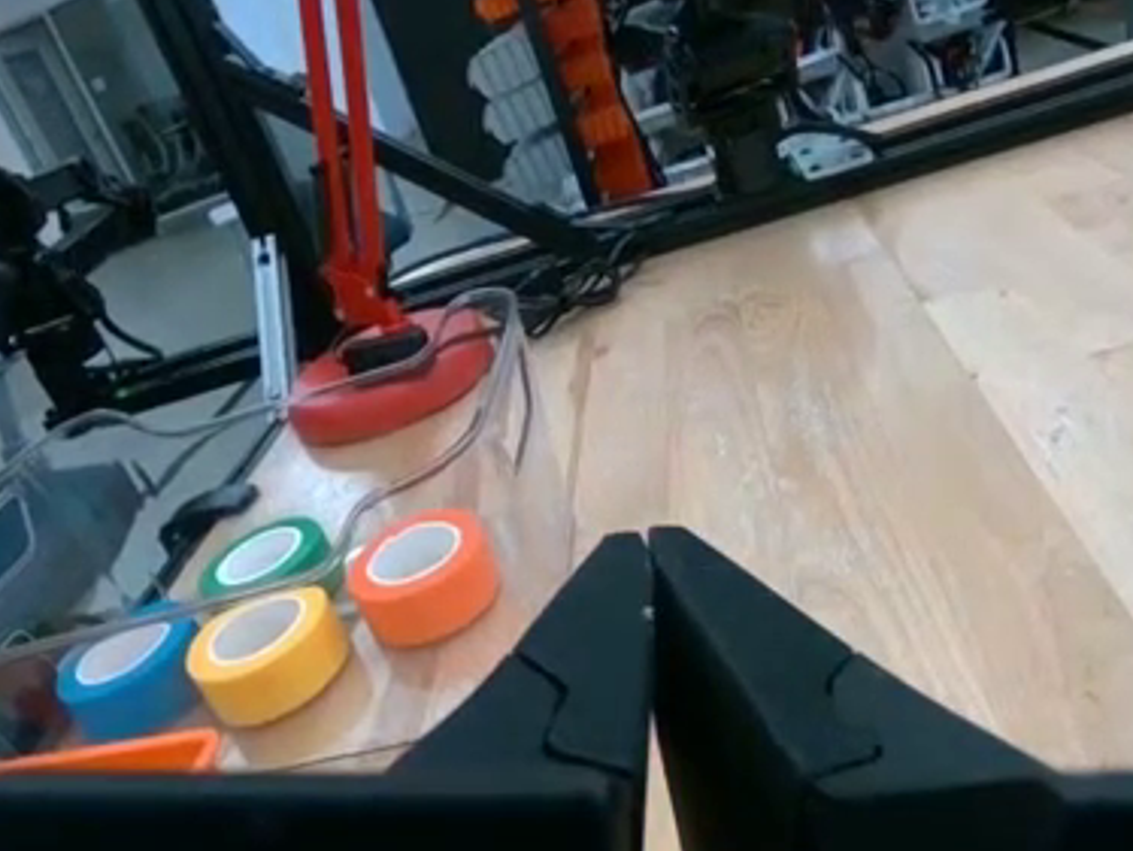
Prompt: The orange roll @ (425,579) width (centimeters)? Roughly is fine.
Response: about 6cm

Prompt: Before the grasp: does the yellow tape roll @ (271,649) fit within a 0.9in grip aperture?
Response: no

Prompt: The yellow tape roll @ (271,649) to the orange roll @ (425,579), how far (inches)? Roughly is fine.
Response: about 3in

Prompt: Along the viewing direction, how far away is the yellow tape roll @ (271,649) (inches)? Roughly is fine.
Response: about 15in

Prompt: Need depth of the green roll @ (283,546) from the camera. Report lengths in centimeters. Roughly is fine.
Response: about 47cm

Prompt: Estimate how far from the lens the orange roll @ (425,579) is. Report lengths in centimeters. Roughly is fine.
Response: about 40cm

